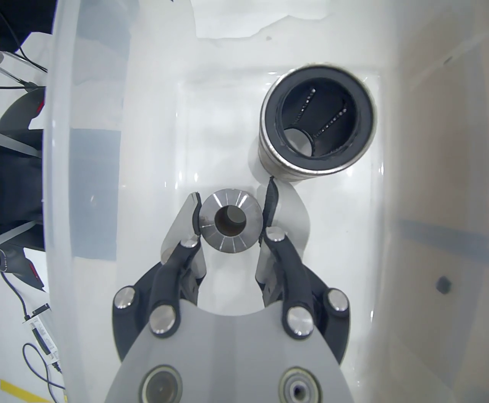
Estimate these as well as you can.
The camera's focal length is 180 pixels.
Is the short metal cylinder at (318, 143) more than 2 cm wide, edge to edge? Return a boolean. true
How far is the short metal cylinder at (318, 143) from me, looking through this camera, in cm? 12.7
